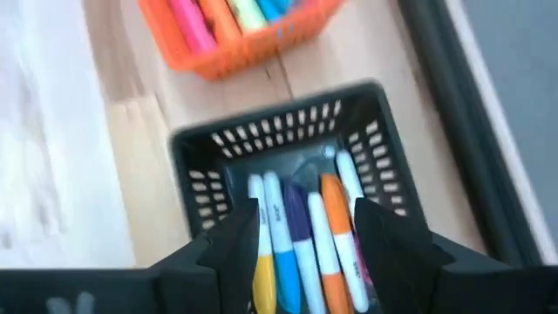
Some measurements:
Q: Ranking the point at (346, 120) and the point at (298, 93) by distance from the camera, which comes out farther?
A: point at (298, 93)
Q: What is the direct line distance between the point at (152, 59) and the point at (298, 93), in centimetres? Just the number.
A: 10.8
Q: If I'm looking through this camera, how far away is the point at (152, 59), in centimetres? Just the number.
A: 20.2
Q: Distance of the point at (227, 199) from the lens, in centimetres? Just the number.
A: 18.3
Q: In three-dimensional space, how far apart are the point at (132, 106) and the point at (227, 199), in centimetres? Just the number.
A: 9.5
